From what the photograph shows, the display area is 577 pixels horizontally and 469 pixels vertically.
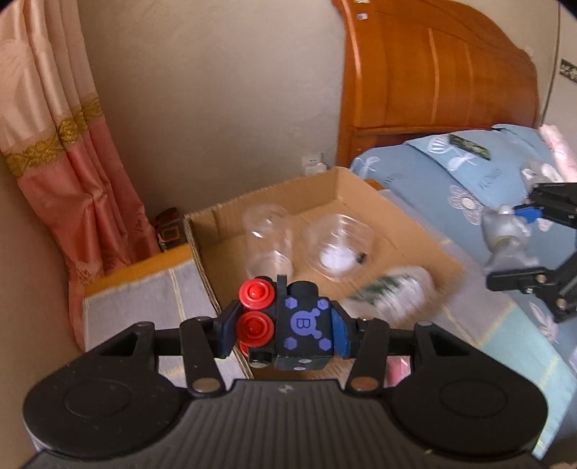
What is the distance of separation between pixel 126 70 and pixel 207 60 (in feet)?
0.777

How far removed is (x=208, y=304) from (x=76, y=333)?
46.1 centimetres

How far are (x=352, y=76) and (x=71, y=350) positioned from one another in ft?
3.393

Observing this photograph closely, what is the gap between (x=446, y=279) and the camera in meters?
0.276

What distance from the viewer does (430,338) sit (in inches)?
3.12

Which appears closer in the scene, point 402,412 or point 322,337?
point 402,412

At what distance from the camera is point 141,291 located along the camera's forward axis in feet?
1.055

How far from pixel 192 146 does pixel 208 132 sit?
68mm

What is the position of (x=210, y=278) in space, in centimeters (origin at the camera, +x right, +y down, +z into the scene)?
(-9.5, 4.5, 32.9)

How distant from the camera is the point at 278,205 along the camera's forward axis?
38.5cm

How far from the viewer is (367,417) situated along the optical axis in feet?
0.158

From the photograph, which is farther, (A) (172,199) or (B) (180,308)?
(A) (172,199)

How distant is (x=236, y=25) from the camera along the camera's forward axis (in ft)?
1.888

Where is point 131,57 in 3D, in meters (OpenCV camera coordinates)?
(-0.422, -0.505, 0.516)

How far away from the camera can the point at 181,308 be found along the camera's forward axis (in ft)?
1.015

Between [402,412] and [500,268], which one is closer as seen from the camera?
[402,412]

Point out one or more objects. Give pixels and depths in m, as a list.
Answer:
- cardboard box [275, 198]: 0.378 m

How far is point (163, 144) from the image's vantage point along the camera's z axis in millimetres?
738
